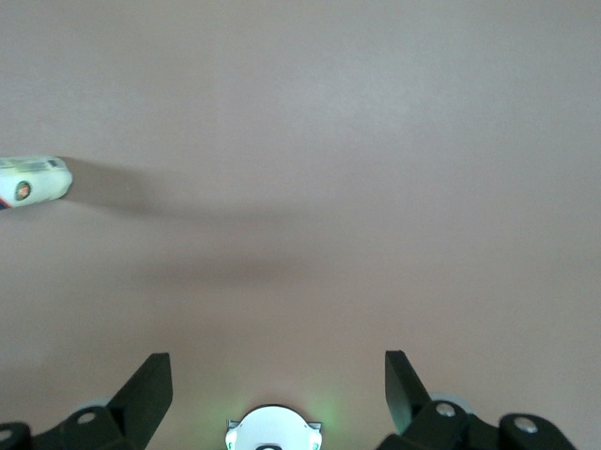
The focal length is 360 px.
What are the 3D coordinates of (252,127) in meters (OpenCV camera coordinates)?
(-0.083, -0.161, 0.593)

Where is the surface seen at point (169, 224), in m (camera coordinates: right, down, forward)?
(-0.230, -0.003, 0.628)

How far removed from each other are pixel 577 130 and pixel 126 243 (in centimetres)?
78.7

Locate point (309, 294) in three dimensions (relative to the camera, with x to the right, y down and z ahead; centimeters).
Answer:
(1.2, 12.3, 65.6)

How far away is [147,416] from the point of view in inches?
5.01

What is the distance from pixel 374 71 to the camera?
575mm

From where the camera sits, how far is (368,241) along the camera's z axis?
0.635 meters

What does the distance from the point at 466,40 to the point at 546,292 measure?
1.518 feet

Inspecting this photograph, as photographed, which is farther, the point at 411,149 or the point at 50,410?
the point at 50,410

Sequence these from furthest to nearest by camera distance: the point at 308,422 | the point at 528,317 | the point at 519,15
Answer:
1. the point at 308,422
2. the point at 528,317
3. the point at 519,15

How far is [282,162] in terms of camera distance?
1.987 feet

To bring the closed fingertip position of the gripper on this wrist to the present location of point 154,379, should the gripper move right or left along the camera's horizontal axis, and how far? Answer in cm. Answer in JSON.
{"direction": "left", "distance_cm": 4.5}

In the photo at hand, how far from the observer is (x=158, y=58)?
57.0cm

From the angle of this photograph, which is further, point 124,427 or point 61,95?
point 61,95

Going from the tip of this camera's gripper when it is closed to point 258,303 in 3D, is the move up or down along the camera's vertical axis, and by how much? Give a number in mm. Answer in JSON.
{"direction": "down", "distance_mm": 80}

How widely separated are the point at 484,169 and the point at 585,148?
0.558 feet

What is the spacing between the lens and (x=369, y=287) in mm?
653

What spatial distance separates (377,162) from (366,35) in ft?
0.652

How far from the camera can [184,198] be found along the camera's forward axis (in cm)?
61.8

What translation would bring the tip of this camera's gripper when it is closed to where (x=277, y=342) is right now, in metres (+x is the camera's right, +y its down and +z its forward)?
(-0.036, 0.157, 0.512)

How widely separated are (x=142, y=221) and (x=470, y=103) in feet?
1.917

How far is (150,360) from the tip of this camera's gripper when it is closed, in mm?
59

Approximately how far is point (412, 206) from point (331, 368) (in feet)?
1.113

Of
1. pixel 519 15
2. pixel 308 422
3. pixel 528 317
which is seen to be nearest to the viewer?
pixel 519 15

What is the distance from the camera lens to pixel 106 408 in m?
0.110

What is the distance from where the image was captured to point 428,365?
0.687m
